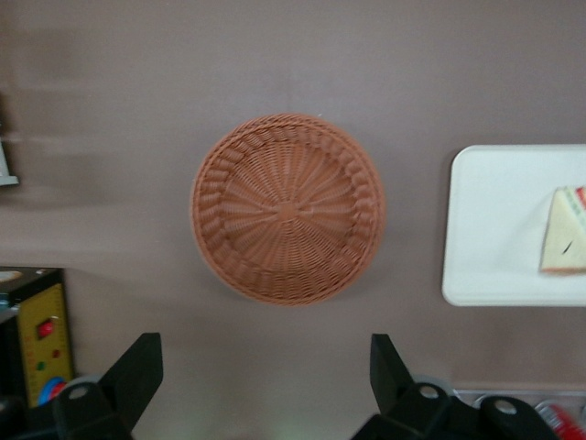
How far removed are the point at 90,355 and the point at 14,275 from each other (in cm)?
19.5

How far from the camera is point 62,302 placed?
0.613 metres

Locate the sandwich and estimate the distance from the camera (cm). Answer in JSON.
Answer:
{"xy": [564, 235], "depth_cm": 58.2}

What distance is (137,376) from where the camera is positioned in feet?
0.411

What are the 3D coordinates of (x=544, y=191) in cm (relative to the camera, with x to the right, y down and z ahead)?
(40.3, -5.4, 57.1)

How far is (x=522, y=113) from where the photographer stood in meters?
0.550

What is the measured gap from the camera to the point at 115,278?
0.622m

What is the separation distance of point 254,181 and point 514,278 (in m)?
0.468

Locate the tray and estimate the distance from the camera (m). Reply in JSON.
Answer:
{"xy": [493, 229], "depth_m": 0.585}

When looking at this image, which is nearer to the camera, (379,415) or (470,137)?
(379,415)

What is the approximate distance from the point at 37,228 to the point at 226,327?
1.210ft

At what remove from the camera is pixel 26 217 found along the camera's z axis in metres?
0.605

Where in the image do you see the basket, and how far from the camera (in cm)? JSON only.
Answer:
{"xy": [286, 208], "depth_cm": 57.6}

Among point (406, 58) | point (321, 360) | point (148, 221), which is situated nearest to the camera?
point (406, 58)

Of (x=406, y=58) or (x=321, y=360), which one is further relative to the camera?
(x=321, y=360)

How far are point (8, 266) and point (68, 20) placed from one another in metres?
0.423

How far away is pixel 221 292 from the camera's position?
623mm

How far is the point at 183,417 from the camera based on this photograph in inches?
26.53

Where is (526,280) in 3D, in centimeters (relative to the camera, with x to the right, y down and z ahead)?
(39.4, 9.6, 60.1)

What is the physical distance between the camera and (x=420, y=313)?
619 millimetres
